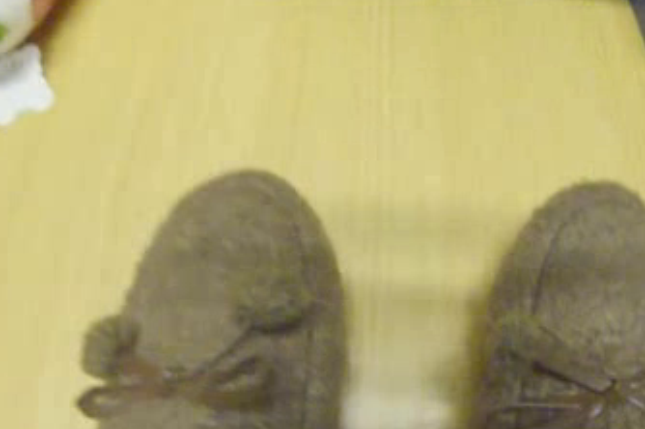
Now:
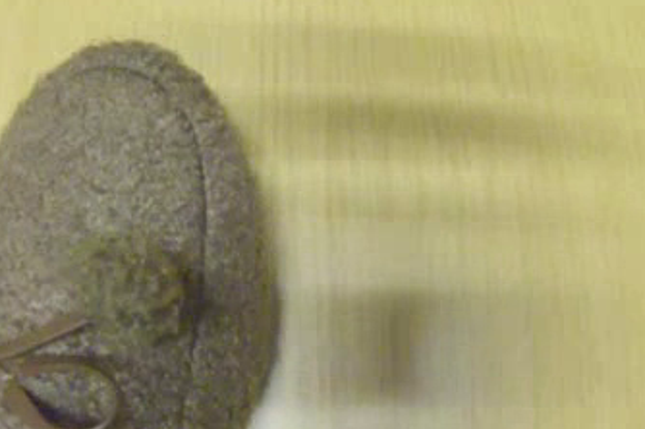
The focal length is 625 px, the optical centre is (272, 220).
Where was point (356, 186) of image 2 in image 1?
out of view
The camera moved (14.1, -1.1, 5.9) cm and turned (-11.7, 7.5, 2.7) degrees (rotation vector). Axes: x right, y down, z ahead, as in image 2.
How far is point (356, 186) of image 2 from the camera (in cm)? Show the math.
Match in image 1: out of view, so can't triangulate
Estimated depth ≈ 20.0 cm
